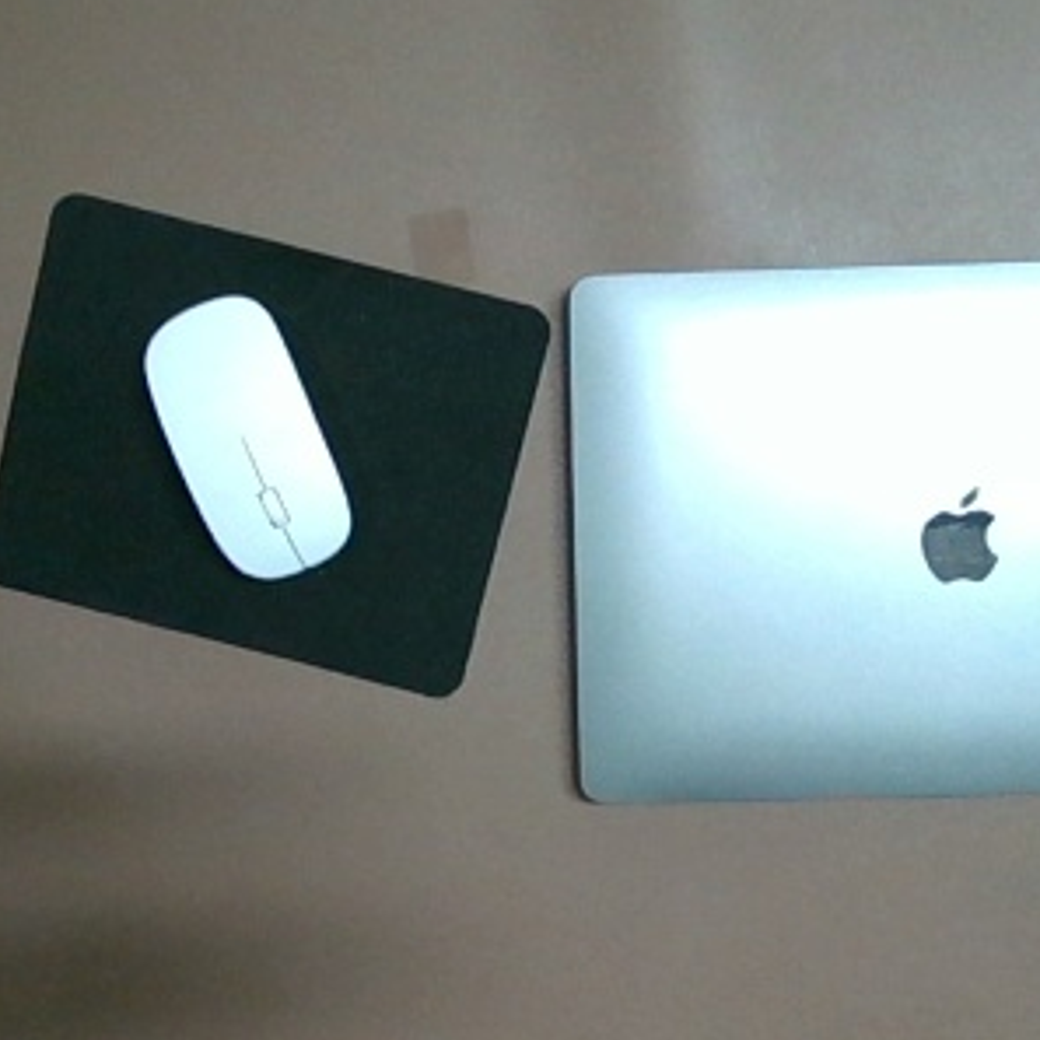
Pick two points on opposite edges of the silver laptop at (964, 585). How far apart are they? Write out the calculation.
Physical span ~ 20.7 cm
Endpoints: (957, 267), (969, 792)
Apparent span = sqrt((969 - 957)**2 + (792 - 267)**2) = 525 px
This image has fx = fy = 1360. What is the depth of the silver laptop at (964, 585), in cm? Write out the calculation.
Depth = focal length * physical span / apparent span = 1360 * 20.7 / 525 = 53.6 cm
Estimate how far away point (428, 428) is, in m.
0.545
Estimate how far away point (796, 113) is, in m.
0.525
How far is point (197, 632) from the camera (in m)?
0.558
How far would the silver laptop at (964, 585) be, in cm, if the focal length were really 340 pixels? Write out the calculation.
Depth = focal length * physical span / apparent span = 340 * 20.7 / 525 = 13.4 cm
